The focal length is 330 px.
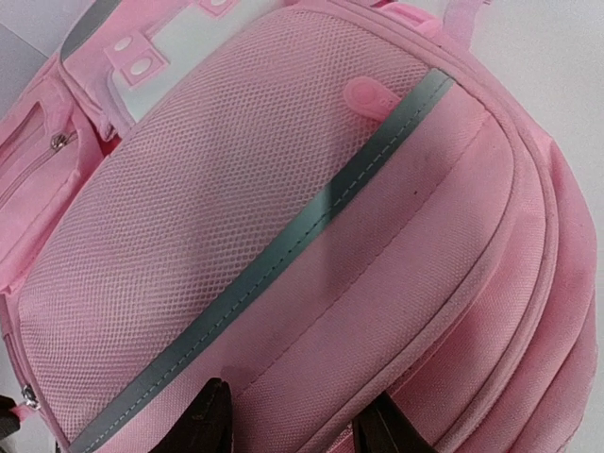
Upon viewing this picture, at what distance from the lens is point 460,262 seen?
84 millimetres

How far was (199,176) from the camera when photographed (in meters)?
0.110

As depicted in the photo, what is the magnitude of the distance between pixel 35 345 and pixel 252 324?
0.355 feet

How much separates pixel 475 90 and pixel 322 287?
0.088m

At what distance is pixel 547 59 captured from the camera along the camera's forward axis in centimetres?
17.2

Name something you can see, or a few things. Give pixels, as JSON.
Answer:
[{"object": "pink mesh pocket", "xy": [190, 217]}]

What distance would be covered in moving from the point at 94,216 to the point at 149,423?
0.264 feet

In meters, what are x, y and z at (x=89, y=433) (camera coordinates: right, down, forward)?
(-0.080, 0.080, 0.091)

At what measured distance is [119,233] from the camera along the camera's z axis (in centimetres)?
10.9

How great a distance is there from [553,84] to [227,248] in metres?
0.244

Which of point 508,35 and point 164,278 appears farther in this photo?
point 508,35

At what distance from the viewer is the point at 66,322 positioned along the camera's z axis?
10.5 cm

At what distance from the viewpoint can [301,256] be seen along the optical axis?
95 millimetres

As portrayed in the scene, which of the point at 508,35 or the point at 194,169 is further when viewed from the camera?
the point at 508,35

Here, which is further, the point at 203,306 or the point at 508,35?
the point at 508,35

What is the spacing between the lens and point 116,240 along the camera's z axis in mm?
109

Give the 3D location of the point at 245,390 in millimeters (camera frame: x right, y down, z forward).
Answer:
(-14, 46, 84)

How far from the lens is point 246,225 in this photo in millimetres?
102
